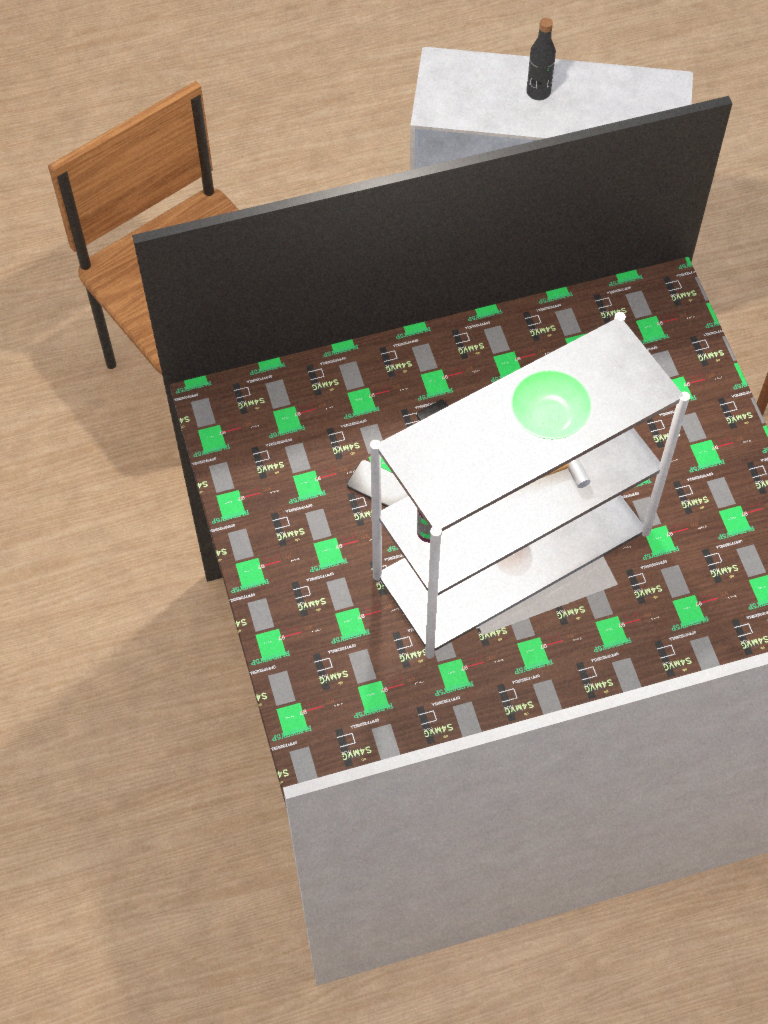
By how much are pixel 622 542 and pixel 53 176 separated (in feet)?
5.327

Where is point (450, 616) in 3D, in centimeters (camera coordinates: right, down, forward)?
(12.9, 20.2, 334.3)

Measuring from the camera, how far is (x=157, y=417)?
4.680 meters

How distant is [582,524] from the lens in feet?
11.274

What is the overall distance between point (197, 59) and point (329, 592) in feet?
8.161

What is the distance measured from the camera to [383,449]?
294.1cm

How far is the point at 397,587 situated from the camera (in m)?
3.372

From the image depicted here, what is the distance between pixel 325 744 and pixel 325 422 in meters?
0.704

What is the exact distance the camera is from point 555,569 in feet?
11.121

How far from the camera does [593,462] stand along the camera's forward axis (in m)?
3.216

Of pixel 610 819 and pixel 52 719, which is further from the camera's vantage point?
pixel 52 719

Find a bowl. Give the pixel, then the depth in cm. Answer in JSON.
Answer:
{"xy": [551, 404], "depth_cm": 297.8}

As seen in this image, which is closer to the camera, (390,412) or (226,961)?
(390,412)

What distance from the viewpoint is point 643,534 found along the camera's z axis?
11.272 ft

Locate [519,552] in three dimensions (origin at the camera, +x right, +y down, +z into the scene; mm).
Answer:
(268, 80, 3407)

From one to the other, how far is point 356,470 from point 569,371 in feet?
2.098

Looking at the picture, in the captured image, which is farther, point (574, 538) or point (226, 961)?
point (226, 961)

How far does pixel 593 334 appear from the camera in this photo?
10.008ft
